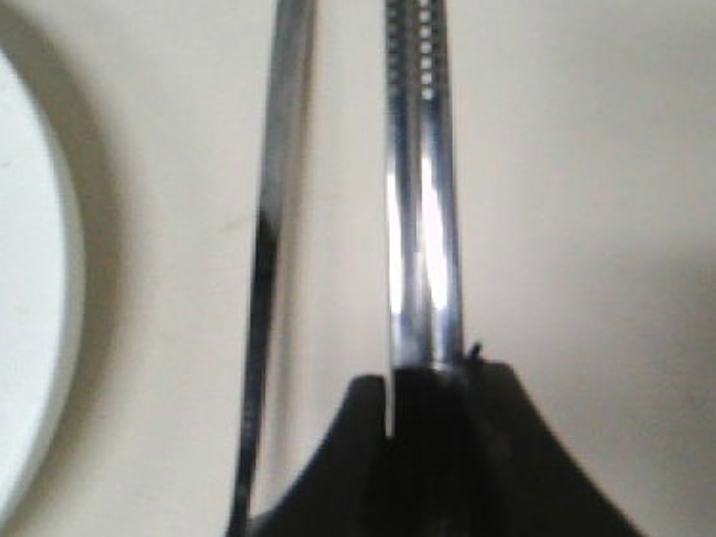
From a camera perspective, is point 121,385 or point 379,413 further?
point 121,385

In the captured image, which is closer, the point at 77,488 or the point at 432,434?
the point at 432,434

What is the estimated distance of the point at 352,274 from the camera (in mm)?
223

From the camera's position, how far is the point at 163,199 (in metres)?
0.240

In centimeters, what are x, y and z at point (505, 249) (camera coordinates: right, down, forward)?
(3.3, -0.4, 21.2)

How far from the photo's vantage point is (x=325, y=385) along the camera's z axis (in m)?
0.223

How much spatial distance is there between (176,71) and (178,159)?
2.3cm

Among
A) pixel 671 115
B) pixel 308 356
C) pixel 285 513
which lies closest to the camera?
pixel 285 513

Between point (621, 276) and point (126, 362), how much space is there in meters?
0.121

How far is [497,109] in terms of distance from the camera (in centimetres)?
21.5

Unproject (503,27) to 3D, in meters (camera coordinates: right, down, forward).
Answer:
(0.034, -0.057, 0.216)

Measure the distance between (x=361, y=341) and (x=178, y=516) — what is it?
0.197ft

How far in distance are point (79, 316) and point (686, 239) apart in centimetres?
14.5

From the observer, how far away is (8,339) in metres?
0.247

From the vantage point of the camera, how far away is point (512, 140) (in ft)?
0.700

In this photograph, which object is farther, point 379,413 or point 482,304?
point 482,304

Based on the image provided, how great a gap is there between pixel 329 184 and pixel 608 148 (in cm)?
6.6

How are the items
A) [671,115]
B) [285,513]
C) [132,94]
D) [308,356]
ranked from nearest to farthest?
[285,513]
[671,115]
[308,356]
[132,94]

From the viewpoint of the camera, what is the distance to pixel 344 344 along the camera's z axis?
8.73 inches

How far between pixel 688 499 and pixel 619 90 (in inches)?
3.47

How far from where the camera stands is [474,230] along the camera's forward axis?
0.214m

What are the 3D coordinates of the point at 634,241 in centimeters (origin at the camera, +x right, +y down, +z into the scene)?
(6.0, -0.6, 20.2)

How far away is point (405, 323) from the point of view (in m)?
0.115
